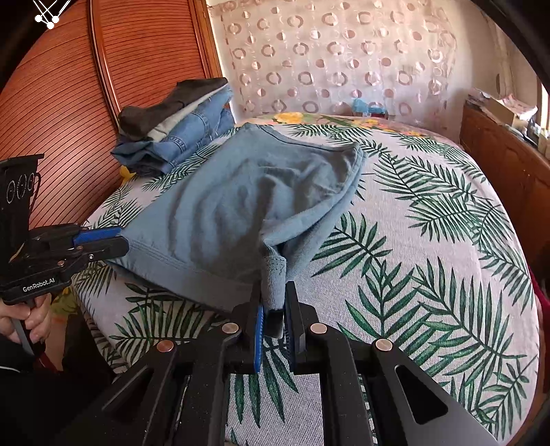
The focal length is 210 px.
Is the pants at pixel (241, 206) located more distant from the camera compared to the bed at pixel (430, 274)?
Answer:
Yes
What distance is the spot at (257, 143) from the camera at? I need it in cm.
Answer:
Estimated at 33.8 cm.
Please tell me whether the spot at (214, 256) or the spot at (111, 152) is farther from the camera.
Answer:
Looks like the spot at (111, 152).
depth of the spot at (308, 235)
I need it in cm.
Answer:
18.5 cm or so.
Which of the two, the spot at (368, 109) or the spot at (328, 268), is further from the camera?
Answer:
The spot at (368, 109) is farther.
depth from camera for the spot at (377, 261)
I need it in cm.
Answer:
17.3 cm, roughly.
